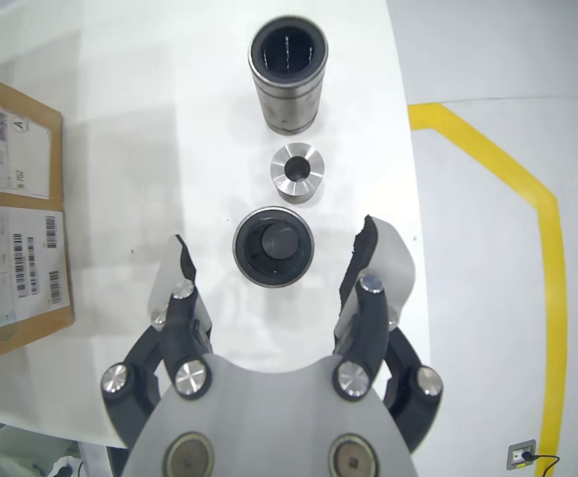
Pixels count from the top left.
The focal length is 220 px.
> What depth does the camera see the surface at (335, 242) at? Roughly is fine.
20 cm, roughly.
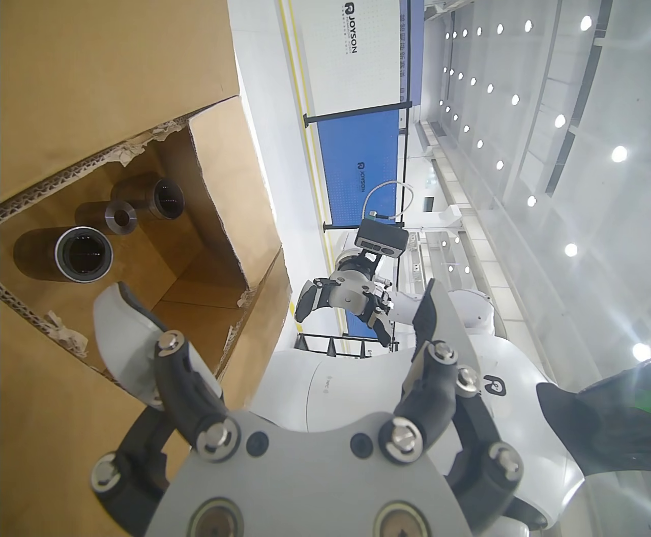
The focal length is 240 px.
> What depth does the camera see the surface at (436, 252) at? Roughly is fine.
599 cm, roughly.
